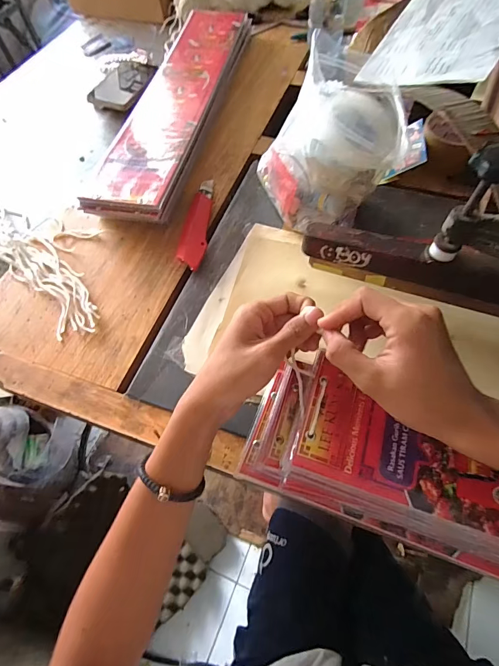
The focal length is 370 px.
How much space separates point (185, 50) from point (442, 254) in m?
0.617

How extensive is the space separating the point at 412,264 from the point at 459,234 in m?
0.049

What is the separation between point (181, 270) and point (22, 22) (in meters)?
2.579

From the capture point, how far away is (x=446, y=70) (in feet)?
1.348

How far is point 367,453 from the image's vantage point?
0.293 metres

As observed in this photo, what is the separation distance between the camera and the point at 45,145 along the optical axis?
0.633 metres

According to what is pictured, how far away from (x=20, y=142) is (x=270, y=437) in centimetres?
66.8

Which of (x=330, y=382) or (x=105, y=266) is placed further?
(x=105, y=266)

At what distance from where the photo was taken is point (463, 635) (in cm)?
95.6

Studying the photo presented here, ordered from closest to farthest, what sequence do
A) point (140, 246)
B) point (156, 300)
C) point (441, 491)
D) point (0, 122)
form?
point (441, 491) < point (156, 300) < point (140, 246) < point (0, 122)

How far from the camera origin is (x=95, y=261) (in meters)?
0.477

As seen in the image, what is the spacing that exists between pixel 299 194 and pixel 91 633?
1.530 feet

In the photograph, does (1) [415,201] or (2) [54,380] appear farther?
(1) [415,201]

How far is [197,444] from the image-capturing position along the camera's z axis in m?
0.300

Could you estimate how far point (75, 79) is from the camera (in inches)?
29.78

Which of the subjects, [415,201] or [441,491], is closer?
[441,491]

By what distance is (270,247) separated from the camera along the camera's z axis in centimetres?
46.6

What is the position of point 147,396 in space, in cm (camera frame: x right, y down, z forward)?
(-10.4, 6.5, 37.6)

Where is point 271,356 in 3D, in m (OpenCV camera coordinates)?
(0.017, 0.018, 0.291)

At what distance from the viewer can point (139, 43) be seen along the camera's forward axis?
0.814 metres

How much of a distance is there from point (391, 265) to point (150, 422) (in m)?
0.283

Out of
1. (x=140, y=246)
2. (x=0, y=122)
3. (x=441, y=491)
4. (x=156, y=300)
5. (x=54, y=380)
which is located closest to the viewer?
(x=441, y=491)

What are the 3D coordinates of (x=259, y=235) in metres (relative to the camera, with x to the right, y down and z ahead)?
(0.012, -0.125, 0.475)
